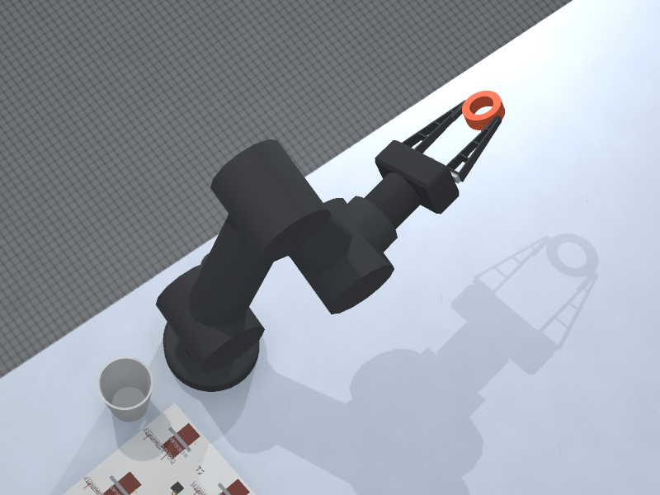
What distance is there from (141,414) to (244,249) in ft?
1.214

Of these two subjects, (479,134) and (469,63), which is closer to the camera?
(479,134)

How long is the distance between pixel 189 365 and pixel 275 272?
0.623 ft

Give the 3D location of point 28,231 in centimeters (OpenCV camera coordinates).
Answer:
(-52.8, -2.8, 330.8)

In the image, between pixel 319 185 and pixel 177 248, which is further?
pixel 177 248

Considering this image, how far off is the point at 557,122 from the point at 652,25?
0.217 metres

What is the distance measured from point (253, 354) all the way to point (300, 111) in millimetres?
961

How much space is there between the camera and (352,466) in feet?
8.271

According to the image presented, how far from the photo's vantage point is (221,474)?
249.8cm

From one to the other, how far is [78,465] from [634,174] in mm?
881

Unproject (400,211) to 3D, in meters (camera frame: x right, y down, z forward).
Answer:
(0.088, -0.045, 2.360)

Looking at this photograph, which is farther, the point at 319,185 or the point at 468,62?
the point at 468,62

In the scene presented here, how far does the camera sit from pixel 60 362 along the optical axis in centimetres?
255.7

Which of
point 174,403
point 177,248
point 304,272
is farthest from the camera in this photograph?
point 177,248

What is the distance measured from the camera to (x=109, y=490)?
248.5cm

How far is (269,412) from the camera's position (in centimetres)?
254.3

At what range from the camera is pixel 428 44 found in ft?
11.397

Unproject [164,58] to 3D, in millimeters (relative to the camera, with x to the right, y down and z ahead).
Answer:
(-301, -343, 3441)

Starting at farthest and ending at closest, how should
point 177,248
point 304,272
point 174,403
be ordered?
point 177,248, point 174,403, point 304,272

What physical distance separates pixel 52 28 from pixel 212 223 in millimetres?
484

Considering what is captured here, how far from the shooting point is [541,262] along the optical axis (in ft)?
8.657

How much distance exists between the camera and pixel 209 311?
238.2 centimetres

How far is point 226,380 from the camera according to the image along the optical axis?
252.2 cm
